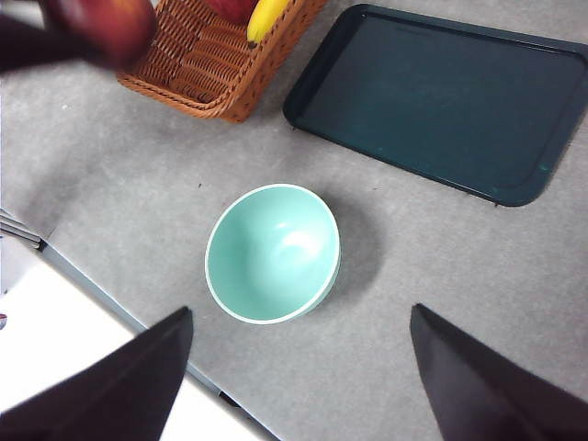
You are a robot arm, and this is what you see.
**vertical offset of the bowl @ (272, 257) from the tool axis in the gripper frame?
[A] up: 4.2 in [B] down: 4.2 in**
[B] down: 4.2 in

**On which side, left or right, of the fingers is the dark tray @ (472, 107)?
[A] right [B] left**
[A] right

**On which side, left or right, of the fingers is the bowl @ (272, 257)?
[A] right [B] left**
[B] left

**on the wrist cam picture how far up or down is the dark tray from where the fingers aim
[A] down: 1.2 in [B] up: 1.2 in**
[B] up: 1.2 in

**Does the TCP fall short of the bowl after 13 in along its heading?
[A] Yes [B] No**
[B] No

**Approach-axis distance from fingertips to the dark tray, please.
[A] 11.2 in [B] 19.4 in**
[A] 11.2 in

